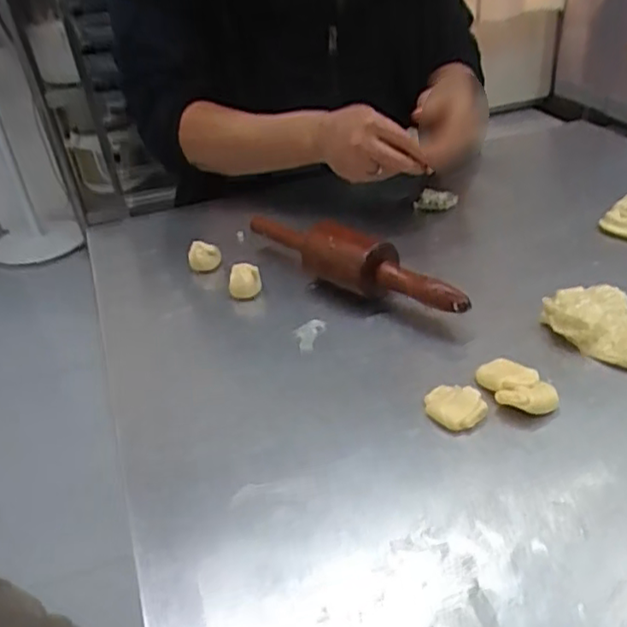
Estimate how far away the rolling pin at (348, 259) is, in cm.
67.0
